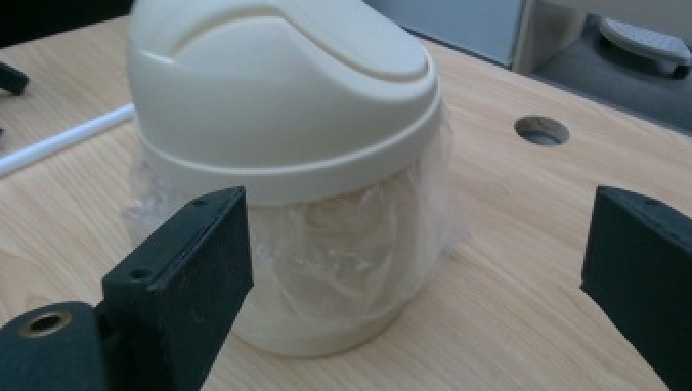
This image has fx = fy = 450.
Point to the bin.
(285, 152)
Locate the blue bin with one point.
I don't see any blue bin in this image.
